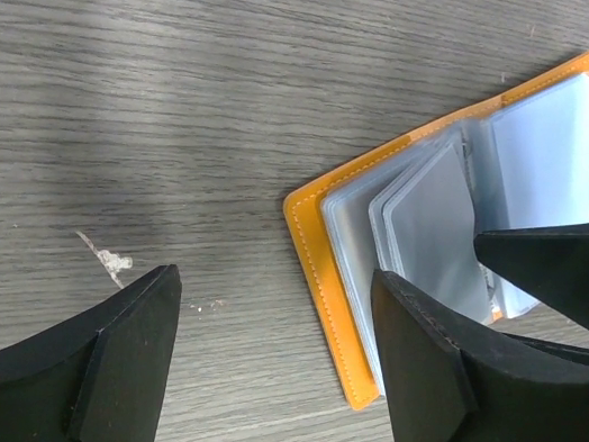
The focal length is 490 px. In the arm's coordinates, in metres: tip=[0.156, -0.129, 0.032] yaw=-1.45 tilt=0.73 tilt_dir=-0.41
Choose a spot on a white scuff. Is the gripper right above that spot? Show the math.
White scuff: pixel (115, 262)
Going straight down, the gripper lands at: (244, 255)
Gap right in the picture ≈ -0.043 m
Gap up in the picture ≈ 0.003 m
Picture right, in the arm's axes = (cos(yaw), sin(yaw)) = (cos(-1.45), sin(-1.45)) = (0.121, -0.993)
Picture up, in the arm's axes = (-sin(yaw), cos(yaw)) = (0.993, 0.121)
Move = gap right * picture right + gap up * picture up = -0.043 * (0.121, -0.993) + 0.003 * (0.993, 0.121) = (-0.002, 0.043) m
Target = tip + move = (0.156, -0.129) + (-0.002, 0.043) = (0.154, -0.086) m
Length of the move = sqrt((-0.002)^2 + 0.043^2) = 0.043 m
Lined up (within 0.02 m)? 0.043 >= 0.02, so no
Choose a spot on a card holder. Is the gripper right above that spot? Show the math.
Card holder: pixel (515, 144)
Going straight down, the gripper lands at: (244, 255)
Gap right in the picture ≈ 0.111 m
Gap up in the picture ≈ 0.036 m
Picture right, in the arm's axes = (cos(yaw), sin(yaw)) = (cos(-1.45), sin(-1.45)) = (0.121, -0.993)
Picture up, in the arm's axes = (-sin(yaw), cos(yaw)) = (0.993, 0.121)
Move = gap right * picture right + gap up * picture up = 0.111 * (0.121, -0.993) + 0.036 * (0.993, 0.121) = (0.049, -0.106) m
Target = tip + move = (0.156, -0.129) + (0.049, -0.106) = (0.205, -0.235) m
Length of the move = sqrt(0.049^2 + (-0.106)^2) = 0.117 m
Lined up (within 0.02 m)? 0.117 >= 0.02, so no
